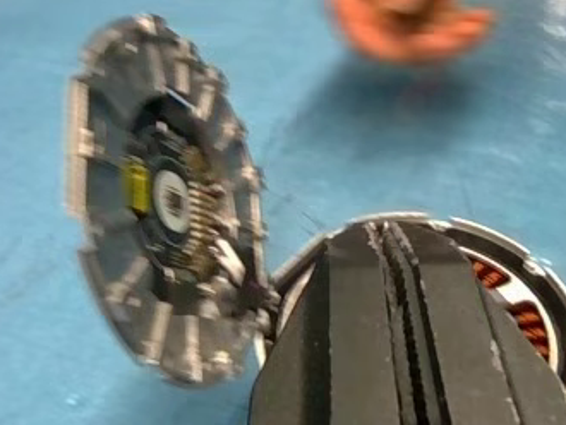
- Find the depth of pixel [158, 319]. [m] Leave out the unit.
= 0.155
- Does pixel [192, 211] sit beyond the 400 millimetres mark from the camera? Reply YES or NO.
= NO
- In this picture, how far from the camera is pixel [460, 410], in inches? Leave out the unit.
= 2.5
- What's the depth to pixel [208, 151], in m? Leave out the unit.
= 0.182
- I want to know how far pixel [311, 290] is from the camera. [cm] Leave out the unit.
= 8.2
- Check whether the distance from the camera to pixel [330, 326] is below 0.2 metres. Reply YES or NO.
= YES
